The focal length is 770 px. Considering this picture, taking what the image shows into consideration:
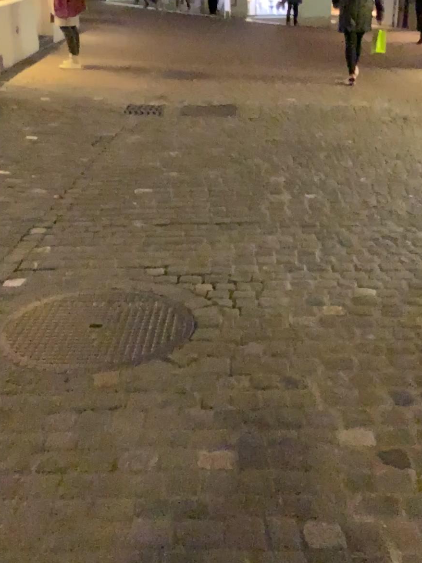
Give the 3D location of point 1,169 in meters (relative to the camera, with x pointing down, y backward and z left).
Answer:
(-0.71, -4.96, 1.33)

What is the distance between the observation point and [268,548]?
69.6 inches

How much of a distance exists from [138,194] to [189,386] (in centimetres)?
225

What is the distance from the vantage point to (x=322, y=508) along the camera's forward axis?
74.8 inches

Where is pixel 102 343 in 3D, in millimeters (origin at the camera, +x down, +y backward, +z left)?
(220, -2762, 387)

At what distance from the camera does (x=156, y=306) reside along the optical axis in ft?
10.0

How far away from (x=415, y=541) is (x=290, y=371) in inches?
33.3

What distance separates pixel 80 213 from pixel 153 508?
2543 mm

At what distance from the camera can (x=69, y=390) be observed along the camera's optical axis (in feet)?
8.07

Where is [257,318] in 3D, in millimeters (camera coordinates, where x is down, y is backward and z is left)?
(139, -2932, -178)

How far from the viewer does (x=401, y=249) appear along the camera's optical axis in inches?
144

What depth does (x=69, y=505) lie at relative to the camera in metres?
1.93

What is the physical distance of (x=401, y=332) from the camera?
2791 mm

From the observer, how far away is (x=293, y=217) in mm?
4135

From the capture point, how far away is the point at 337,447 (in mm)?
2141
